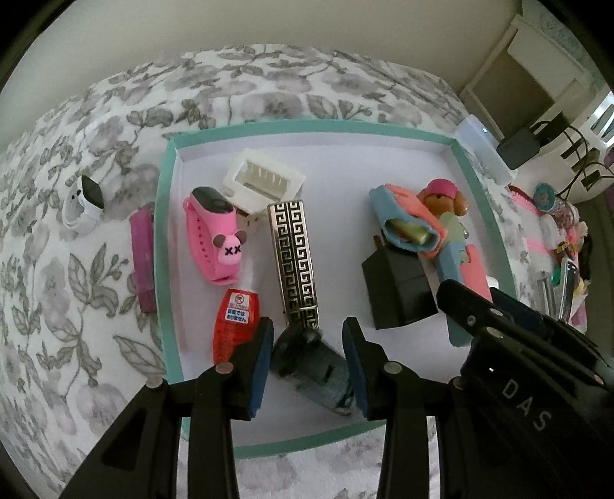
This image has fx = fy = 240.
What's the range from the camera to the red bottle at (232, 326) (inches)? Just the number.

5.1

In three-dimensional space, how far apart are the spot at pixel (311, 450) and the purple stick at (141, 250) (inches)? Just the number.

7.6

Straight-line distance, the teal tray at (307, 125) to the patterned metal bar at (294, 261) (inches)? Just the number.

4.7

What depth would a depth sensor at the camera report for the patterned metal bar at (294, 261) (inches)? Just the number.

5.3

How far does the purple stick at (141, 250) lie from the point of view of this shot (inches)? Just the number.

5.7

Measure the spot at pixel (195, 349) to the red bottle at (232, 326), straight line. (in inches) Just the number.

1.6

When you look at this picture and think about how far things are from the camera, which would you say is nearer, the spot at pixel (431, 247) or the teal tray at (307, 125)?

spot at pixel (431, 247)

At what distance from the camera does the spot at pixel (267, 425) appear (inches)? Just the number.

5.3

